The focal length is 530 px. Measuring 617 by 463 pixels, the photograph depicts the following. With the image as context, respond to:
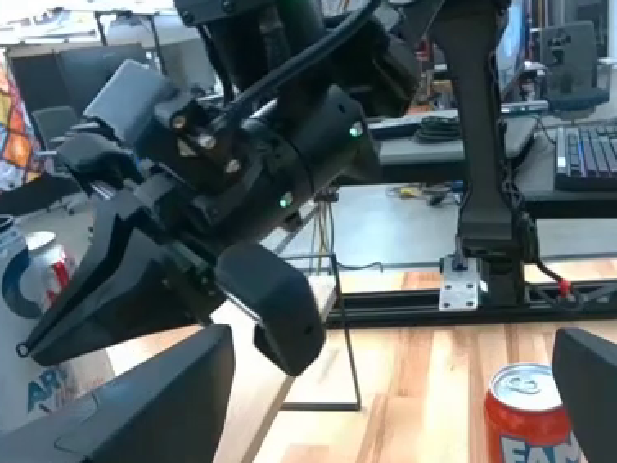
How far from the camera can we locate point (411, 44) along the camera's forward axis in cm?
36.2

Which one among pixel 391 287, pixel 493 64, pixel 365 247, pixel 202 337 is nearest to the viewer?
pixel 202 337

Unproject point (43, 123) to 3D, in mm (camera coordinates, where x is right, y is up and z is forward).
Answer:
(-2369, 964, 4966)

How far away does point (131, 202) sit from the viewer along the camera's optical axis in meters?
0.27

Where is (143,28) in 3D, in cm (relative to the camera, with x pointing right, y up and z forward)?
(-155.9, 192.4, 523.9)

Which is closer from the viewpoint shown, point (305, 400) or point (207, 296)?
point (207, 296)

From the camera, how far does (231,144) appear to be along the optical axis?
23.9 centimetres

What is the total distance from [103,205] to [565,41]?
14.330ft

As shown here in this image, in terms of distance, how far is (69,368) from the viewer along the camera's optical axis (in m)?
0.29

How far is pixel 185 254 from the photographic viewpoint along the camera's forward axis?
0.841ft

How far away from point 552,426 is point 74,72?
462.2cm

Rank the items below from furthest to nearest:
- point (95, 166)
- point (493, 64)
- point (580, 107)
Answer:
1. point (580, 107)
2. point (493, 64)
3. point (95, 166)

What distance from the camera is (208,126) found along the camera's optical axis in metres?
0.23

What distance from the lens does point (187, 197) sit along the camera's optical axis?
10.16 inches

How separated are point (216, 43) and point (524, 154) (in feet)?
3.15

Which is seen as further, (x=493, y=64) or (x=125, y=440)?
(x=493, y=64)

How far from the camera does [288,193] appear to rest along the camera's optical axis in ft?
0.93

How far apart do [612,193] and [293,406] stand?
657mm

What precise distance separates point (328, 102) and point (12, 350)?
0.662 feet

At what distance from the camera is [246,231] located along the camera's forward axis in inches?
10.66

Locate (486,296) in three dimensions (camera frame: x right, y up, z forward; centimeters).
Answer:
(23.4, -8.6, 67.7)

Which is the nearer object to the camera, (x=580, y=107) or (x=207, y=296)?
(x=207, y=296)
